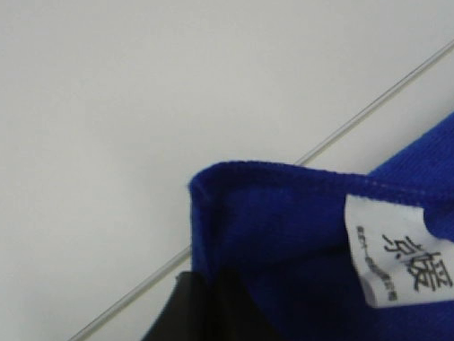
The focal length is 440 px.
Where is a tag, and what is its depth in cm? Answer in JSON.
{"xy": [409, 252], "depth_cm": 15.6}
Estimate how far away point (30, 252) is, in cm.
22.1
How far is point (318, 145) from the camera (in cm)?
20.4
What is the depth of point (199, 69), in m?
0.252
